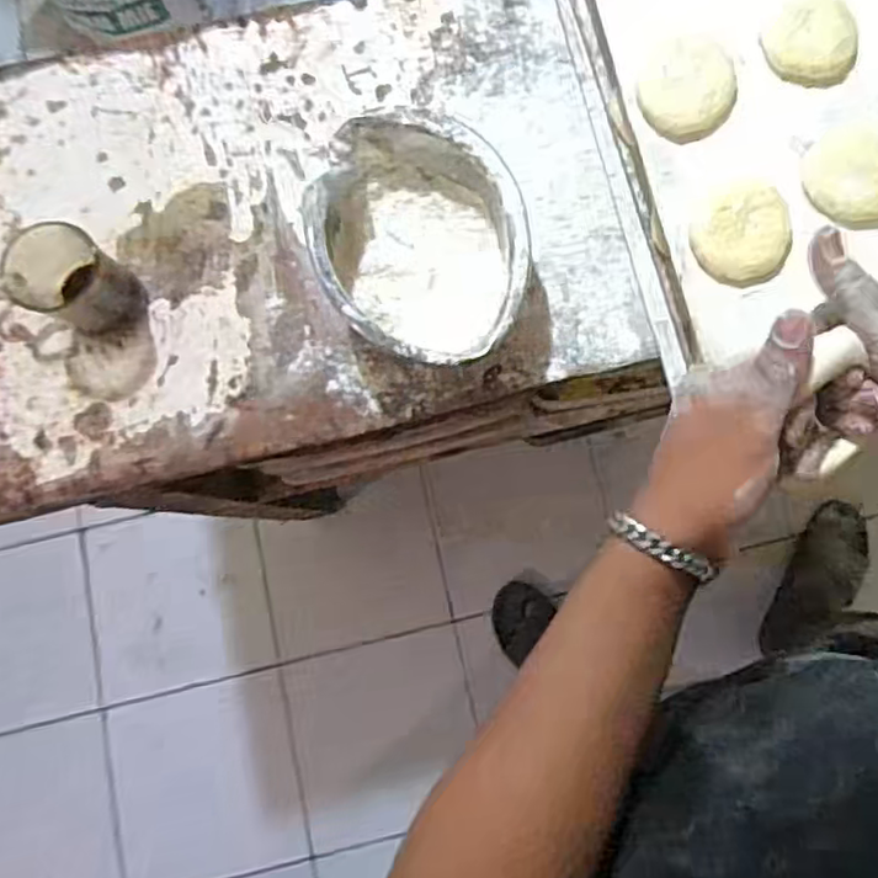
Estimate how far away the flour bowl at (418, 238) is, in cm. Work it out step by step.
Endpoints: (418, 112), (418, 364)
Physical size: about 19.5 cm
Apparent size = 364 - 112 = 252 px
Focal length: about 810 px
Distance = focal length * physical size / apparent size = 810 * 19.5 / 252 = 62.7 cm
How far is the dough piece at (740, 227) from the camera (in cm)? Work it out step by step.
Endpoints: (741, 179), (741, 288)
Physical size: about 7.8 cm
Apparent size = 288 - 179 = 109 px
Distance = focal length * physical size / apparent size = 810 * 7.8 / 109 = 58.0 cm
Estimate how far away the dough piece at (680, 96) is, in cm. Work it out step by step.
Endpoints: (686, 34), (686, 144)
Physical size: about 8.3 cm
Apparent size = 144 - 34 = 110 px
Distance = focal length * physical size / apparent size = 810 * 8.3 / 110 = 61.1 cm
